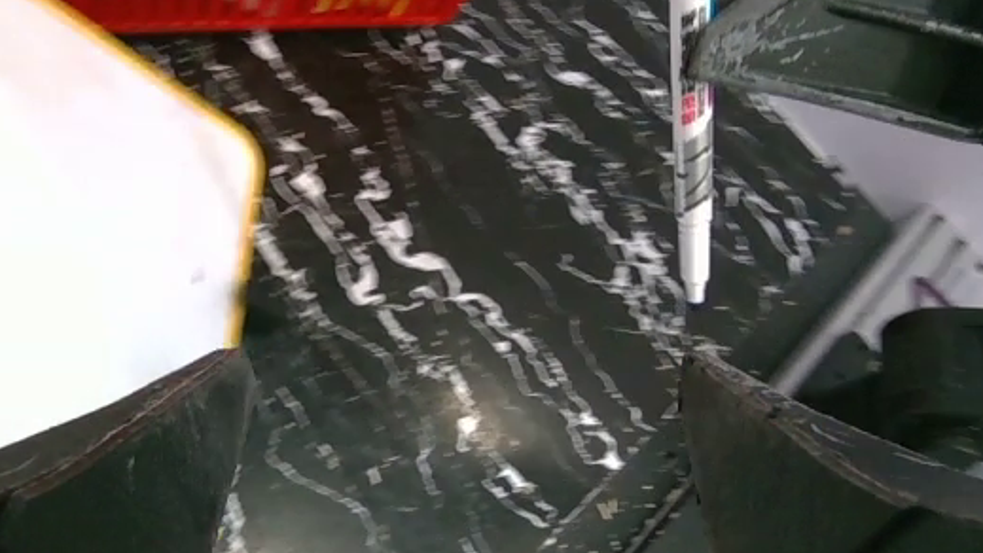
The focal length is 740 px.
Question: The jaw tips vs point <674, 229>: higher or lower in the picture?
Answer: lower

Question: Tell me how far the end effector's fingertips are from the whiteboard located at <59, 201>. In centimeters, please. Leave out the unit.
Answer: 23.8

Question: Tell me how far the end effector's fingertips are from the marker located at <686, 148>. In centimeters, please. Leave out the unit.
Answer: 9.6

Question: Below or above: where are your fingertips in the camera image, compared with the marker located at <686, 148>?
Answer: below

